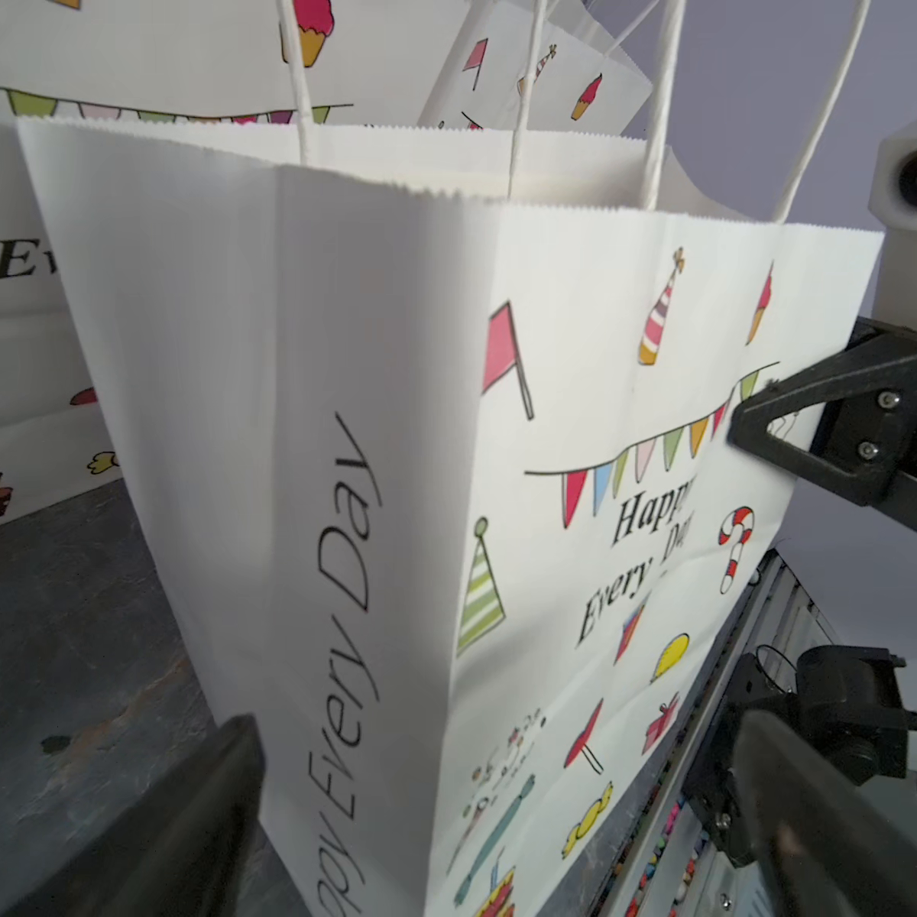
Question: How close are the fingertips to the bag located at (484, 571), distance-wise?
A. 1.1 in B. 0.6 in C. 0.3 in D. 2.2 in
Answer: A

